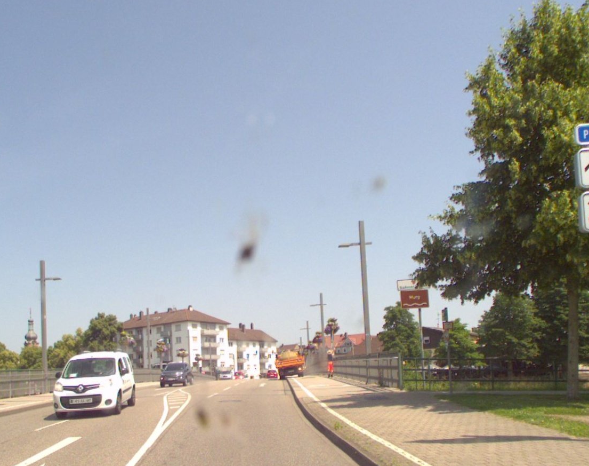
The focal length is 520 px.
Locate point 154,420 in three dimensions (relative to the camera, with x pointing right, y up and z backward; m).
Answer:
(-3.29, -4.24, -11.19)

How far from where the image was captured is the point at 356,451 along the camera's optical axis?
7202 millimetres

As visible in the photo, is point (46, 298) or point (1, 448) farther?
point (46, 298)

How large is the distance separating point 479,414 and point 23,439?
873 centimetres

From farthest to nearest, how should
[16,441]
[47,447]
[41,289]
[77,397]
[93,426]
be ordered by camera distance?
[41,289] > [77,397] > [93,426] > [16,441] > [47,447]

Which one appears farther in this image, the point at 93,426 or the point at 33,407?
the point at 33,407

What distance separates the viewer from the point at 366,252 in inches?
923

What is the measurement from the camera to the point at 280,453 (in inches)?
286

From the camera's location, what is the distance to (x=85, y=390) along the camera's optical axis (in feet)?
42.1

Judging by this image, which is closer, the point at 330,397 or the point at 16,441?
the point at 16,441

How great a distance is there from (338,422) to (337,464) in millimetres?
2679

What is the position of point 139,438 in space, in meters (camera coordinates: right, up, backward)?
(-2.79, -3.59, -8.56)

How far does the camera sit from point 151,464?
6.52m

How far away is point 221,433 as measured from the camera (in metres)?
9.28

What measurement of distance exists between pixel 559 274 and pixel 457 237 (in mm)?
2685

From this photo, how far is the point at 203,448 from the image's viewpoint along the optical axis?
767cm

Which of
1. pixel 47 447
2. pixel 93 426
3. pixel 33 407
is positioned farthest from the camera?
pixel 33 407

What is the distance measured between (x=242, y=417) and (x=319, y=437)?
11.0 feet

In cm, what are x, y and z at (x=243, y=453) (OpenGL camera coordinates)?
(-77, -323, -729)

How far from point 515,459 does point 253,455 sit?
3381 millimetres

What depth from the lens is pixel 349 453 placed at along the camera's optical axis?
753 centimetres

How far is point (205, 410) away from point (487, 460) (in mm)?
8701

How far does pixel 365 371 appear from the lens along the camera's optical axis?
2298 cm
